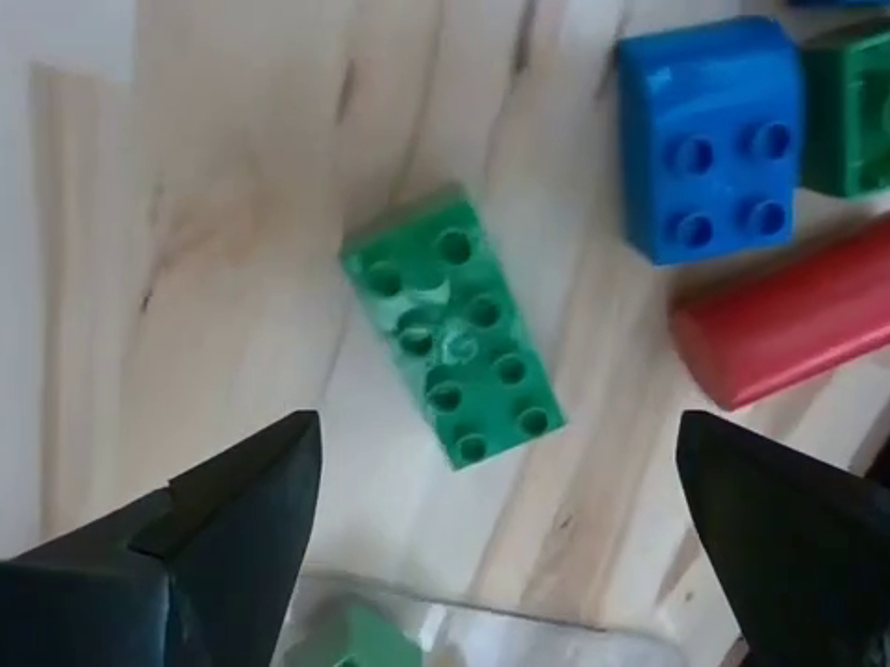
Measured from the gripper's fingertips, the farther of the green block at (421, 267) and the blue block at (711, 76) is the blue block.
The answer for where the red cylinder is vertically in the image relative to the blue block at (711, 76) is down.
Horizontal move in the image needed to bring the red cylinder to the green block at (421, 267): left.
